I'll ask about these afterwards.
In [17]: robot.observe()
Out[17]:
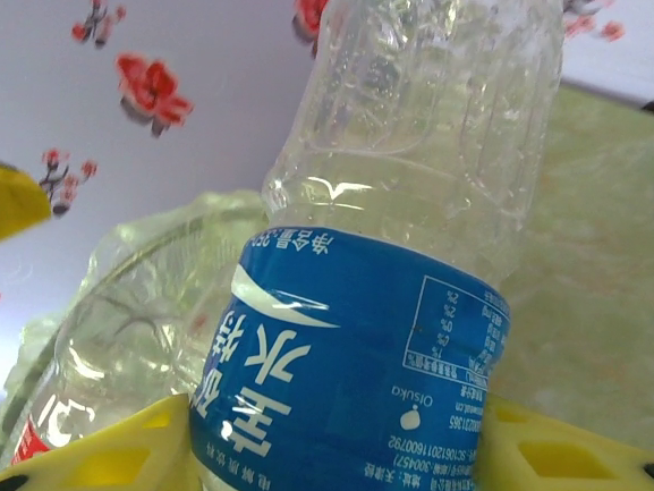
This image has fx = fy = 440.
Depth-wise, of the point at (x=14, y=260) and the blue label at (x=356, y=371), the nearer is the blue label at (x=356, y=371).
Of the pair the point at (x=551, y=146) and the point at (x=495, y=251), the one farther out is the point at (x=551, y=146).
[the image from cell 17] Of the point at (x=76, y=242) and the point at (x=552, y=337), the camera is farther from the point at (x=76, y=242).
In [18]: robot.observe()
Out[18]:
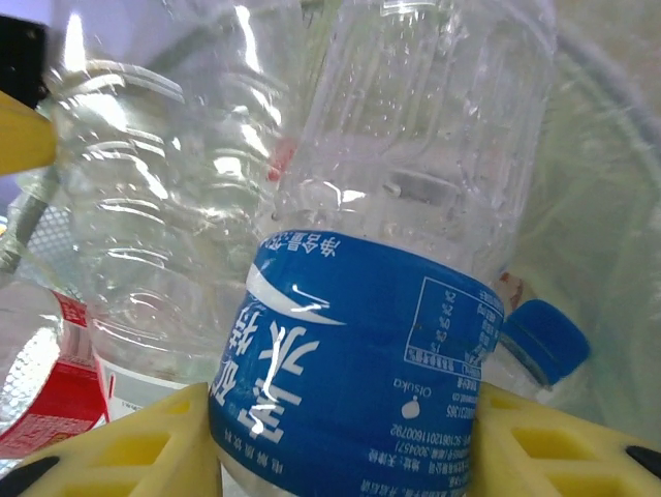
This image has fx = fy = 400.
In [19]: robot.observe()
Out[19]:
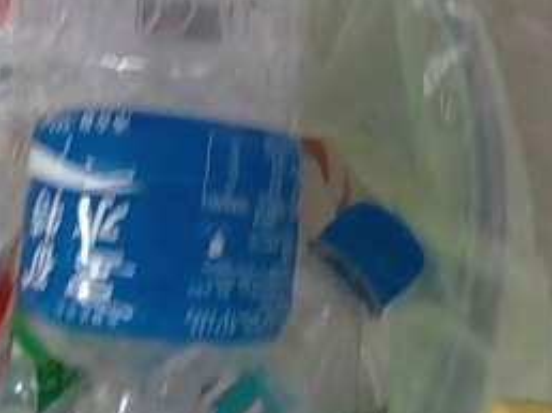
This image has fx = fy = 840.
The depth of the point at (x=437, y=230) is 17.4 cm.
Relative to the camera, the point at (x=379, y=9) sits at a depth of 20.0 cm.
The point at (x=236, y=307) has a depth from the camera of 17.5 cm.
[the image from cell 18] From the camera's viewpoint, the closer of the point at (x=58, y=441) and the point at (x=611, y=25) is the point at (x=58, y=441).
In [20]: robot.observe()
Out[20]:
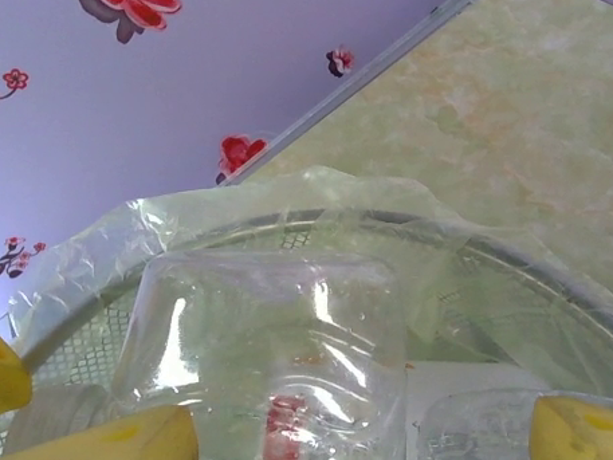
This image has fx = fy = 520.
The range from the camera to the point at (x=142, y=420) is 8.7 cm.
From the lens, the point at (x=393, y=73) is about 60.3 cm away.
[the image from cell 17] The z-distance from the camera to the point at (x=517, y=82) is 11.1 cm.
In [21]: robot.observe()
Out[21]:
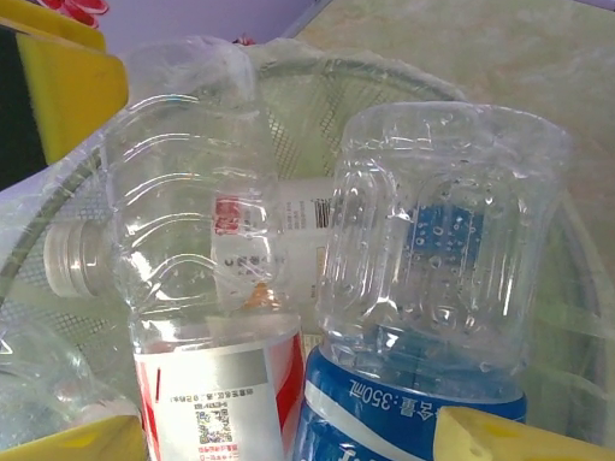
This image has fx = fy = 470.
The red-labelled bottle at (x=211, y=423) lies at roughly 15.9 cm from the camera.
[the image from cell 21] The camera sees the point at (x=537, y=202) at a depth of 15.2 cm.
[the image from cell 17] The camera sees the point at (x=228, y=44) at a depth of 62.7 cm.
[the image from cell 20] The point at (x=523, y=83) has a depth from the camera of 51.7 cm.
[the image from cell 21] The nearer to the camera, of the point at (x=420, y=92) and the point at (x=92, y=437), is the point at (x=92, y=437).
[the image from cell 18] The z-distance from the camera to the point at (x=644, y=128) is 34.9 cm.
